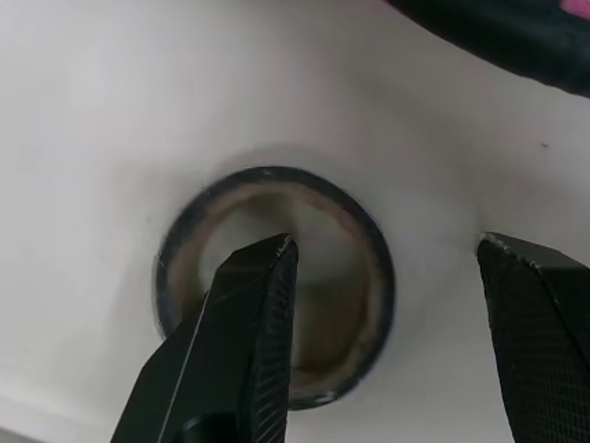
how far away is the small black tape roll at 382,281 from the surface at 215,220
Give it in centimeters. 3.1
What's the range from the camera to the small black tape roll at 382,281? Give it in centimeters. 9.4
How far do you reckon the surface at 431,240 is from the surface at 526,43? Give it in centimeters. 3.6
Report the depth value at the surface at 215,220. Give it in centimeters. 9.8
